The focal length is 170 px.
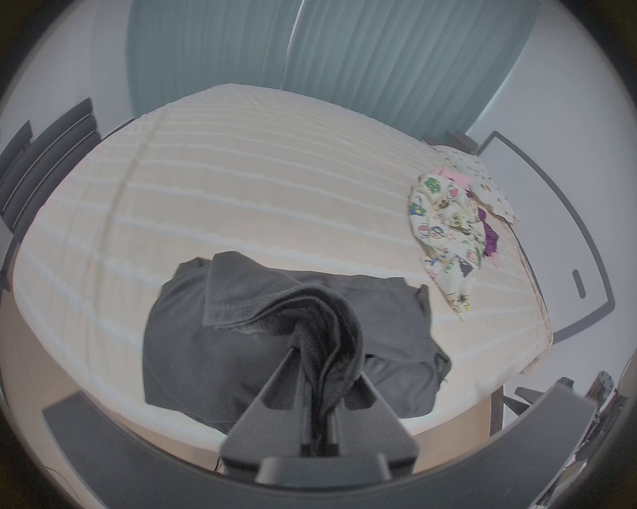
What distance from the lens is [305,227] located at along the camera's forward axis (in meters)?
0.27

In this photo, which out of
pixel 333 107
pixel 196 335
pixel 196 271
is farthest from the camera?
pixel 333 107

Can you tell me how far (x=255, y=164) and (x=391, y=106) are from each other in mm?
1483

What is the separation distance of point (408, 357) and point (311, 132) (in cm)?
61.1

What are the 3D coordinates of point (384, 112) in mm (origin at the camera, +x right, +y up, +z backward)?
(560, 1190, -1129)

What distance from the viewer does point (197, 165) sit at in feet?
0.90

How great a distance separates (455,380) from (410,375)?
0.488 feet

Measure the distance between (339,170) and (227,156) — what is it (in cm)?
25.8

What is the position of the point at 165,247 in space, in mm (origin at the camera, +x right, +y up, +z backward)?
(-204, 10, -185)

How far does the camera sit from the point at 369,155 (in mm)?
505

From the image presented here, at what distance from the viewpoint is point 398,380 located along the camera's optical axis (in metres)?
0.15

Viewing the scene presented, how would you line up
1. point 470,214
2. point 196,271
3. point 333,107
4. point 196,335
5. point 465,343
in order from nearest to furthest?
point 196,335 < point 196,271 < point 465,343 < point 470,214 < point 333,107

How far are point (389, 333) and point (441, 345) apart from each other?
14.7 cm

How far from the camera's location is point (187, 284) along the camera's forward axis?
0.15 metres

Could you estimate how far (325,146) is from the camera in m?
0.45

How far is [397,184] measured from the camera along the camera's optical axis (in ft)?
1.48

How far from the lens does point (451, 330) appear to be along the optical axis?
0.24m

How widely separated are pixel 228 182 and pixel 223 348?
266 millimetres

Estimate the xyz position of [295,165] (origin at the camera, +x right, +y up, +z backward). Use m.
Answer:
(-0.049, 0.195, -0.352)

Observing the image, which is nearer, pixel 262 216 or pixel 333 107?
pixel 262 216

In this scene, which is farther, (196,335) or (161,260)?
(161,260)

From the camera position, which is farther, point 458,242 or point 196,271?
point 458,242

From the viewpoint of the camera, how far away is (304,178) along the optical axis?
1.099 ft
